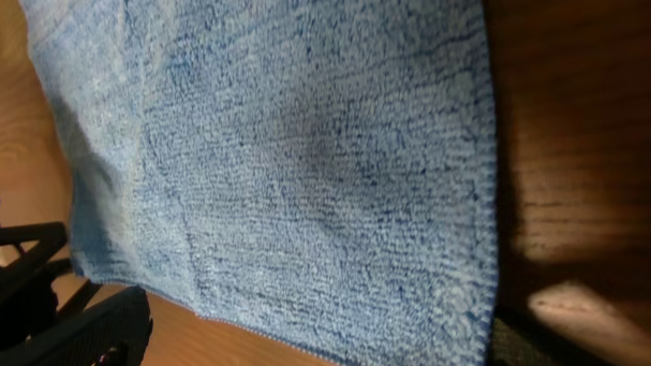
### How far forward, along the gripper's axis, is the blue cloth at (276, 119) from the tips of the jaws, in meters?
~0.046 m

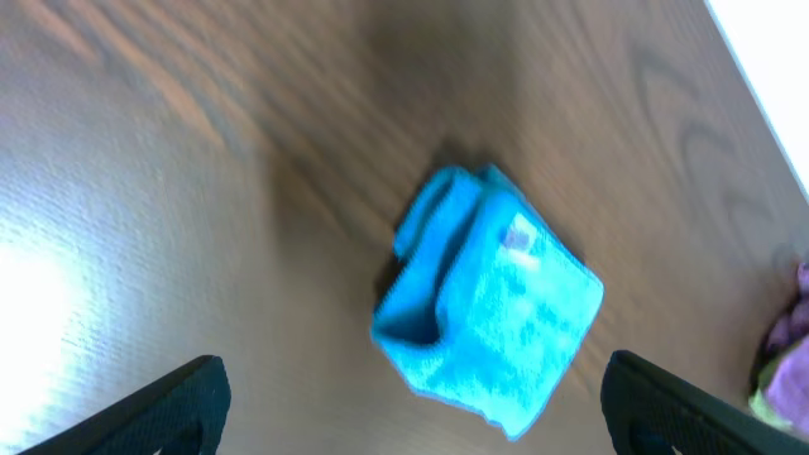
### How far forward, along the gripper's axis, is the blue cloth at (487, 310) from the tips of the jaws, in meters?
~0.118 m

